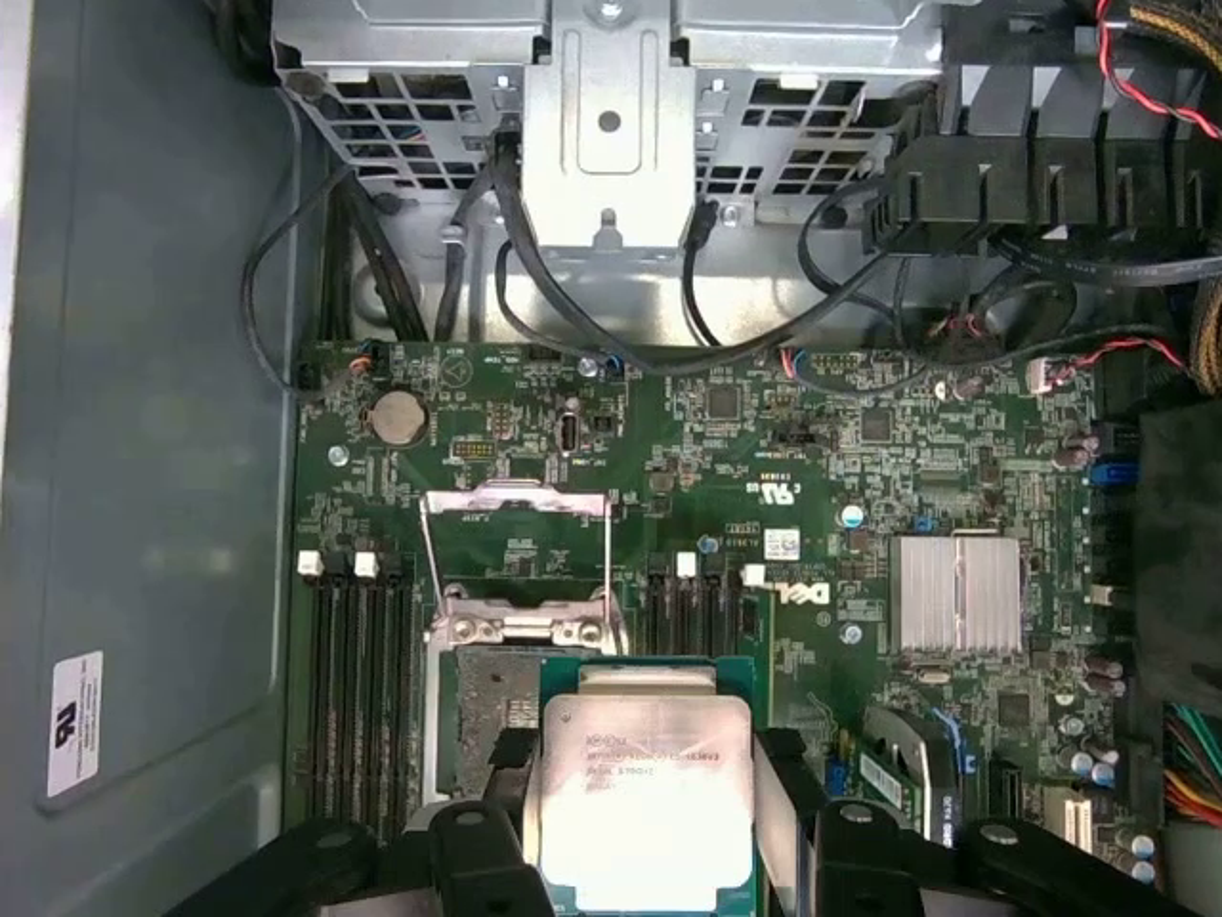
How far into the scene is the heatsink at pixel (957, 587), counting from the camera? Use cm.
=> Around 27.4 centimeters.
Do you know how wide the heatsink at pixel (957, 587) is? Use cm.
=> Around 4.6 centimeters, I'd say.
